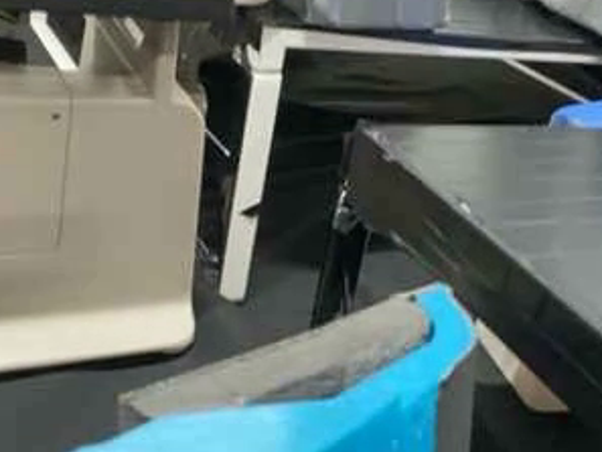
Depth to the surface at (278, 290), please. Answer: Around 20.1 in.
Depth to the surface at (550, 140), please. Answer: Around 13.4 in.
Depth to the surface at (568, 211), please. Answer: Around 11.0 in.
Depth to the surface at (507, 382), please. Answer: Around 18.1 in.
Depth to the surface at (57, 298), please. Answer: Around 16.3 in.
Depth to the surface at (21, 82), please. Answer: Around 14.9 in.
